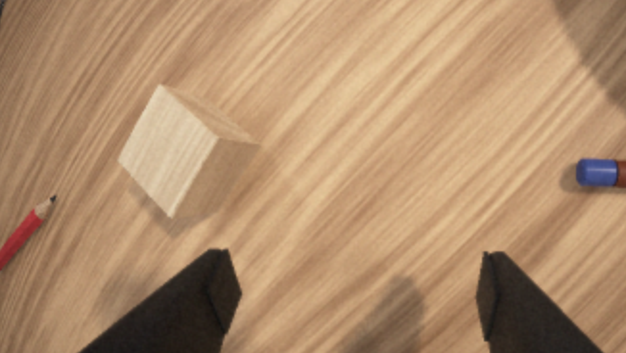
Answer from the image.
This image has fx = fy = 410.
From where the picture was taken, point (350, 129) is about 0.136 meters away.
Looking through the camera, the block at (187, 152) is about 0.120 meters away.
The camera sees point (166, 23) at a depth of 0.161 meters.
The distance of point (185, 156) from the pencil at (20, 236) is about 0.144 meters.
